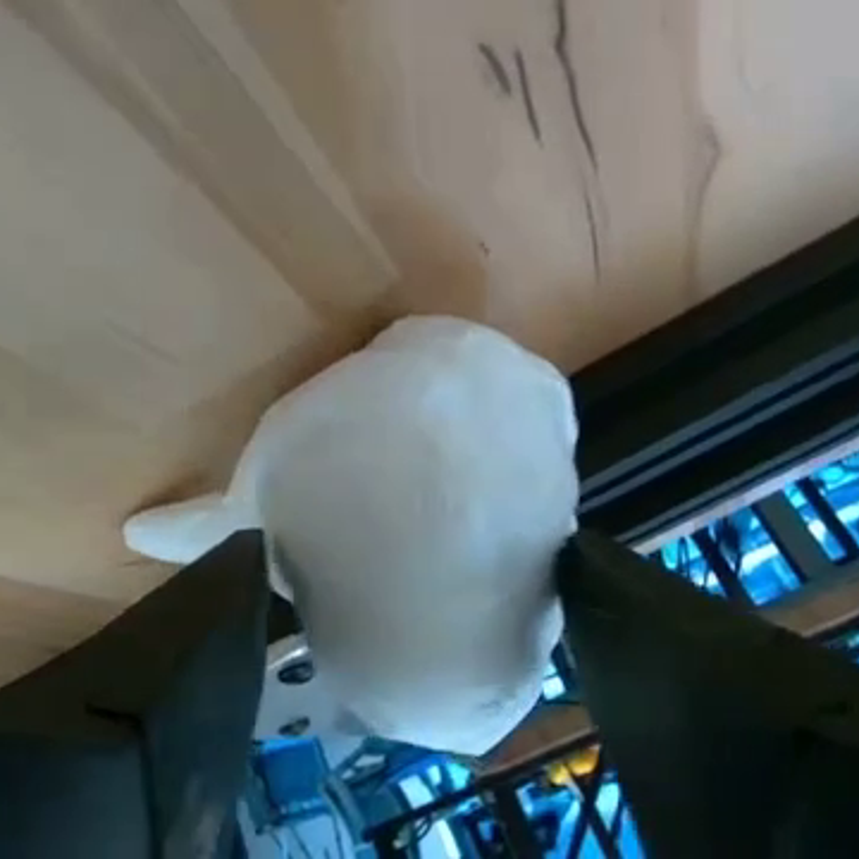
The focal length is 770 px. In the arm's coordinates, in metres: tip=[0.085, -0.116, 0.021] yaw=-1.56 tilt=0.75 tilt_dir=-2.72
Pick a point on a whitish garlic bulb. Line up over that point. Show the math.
Whitish garlic bulb: at (416, 526)
Spot straight below the gripper: (417, 565)
Error right in the image ≈ -0.001 m
Error up in the image ≈ 0.013 m
Image right, in the arm's axes = (cos(yaw), sin(yaw)) = (cos(-1.56), sin(-1.56)) = (0.011, -1.000)
Image up, in the arm's axes = (-sin(yaw), cos(yaw)) = (1.000, 0.011)
Move = error right × image right + error up × image up = -0.001 × (0.011, -1.000) + 0.013 × (1.000, 0.011) = (0.013, 0.001) m
New position = tip + move = (0.085, -0.116) + (0.013, 0.001) = (0.098, -0.115) m
Distance to move = √(0.013² + 0.001²) = 0.013 m
Already lined up (within 0.02 m)? 0.013 < 0.02, so yes
